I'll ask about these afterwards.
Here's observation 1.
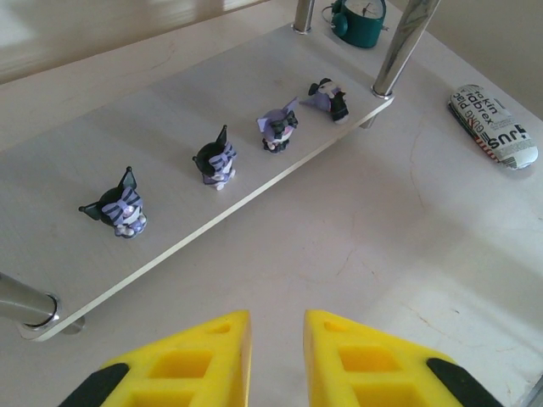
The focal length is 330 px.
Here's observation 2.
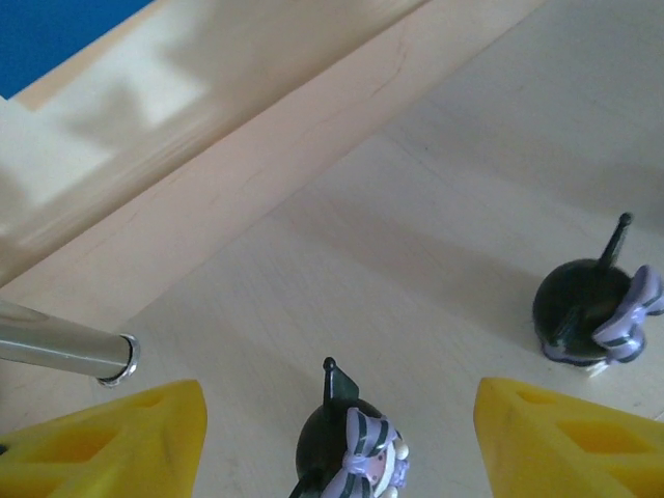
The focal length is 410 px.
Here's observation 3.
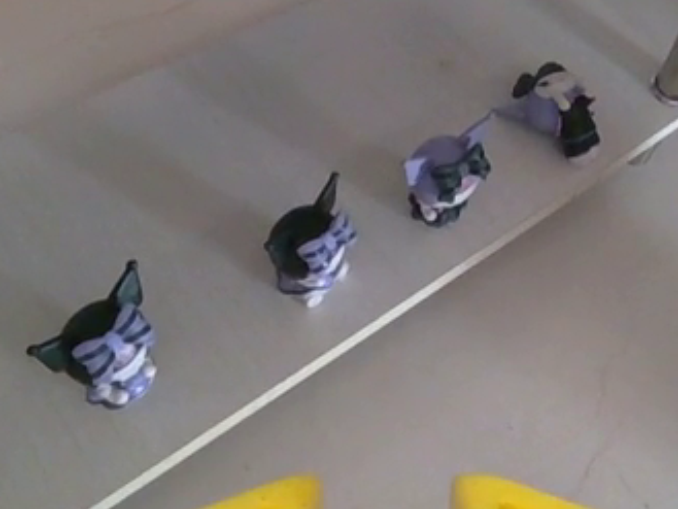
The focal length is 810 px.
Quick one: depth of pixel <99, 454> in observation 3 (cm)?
The distance between the lens and pixel <99, 454> in observation 3 is 35.5 centimeters.
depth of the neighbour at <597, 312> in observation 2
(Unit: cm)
The camera sees the neighbour at <597, 312> in observation 2 at a depth of 12.9 centimeters.
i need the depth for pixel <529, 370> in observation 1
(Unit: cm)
The depth of pixel <529, 370> in observation 1 is 36.6 centimeters.
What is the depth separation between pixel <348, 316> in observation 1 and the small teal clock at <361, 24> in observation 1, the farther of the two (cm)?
Along the optical axis, the small teal clock at <361, 24> in observation 1 is offset behind pixel <348, 316> in observation 1 by 19.4 centimeters.
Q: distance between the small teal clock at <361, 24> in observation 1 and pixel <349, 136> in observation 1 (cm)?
A straight line from the small teal clock at <361, 24> in observation 1 to pixel <349, 136> in observation 1 would be 22.0 centimeters long.
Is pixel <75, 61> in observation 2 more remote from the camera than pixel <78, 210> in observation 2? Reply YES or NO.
NO
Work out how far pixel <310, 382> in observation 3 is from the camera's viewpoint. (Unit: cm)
In camera coordinates, pixel <310, 382> in observation 3 has a depth of 44.7 centimeters.
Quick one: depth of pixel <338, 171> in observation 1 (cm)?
Pixel <338, 171> in observation 1 has a depth from the camera of 46.6 centimeters.
